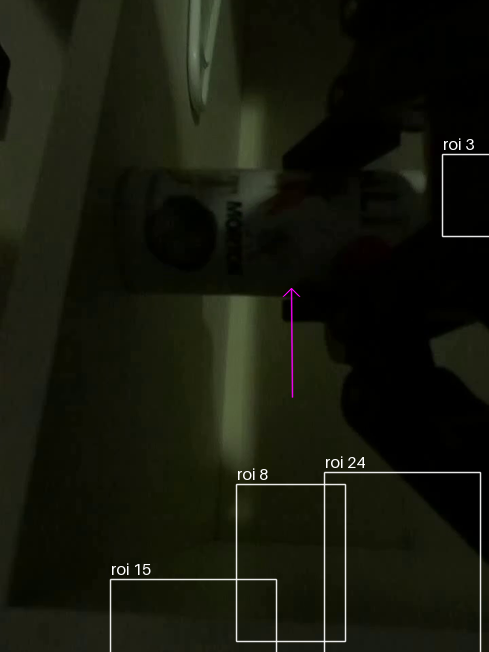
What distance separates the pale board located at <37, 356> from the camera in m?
0.105 meters.
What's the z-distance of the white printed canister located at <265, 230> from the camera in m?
0.138 meters.
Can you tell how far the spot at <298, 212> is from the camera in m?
0.138 meters.
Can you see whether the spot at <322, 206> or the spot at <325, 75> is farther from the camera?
The spot at <325, 75>.
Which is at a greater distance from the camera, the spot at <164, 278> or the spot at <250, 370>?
The spot at <250, 370>.
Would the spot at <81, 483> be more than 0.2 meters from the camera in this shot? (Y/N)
N.
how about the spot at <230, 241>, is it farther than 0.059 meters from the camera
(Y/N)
Y.
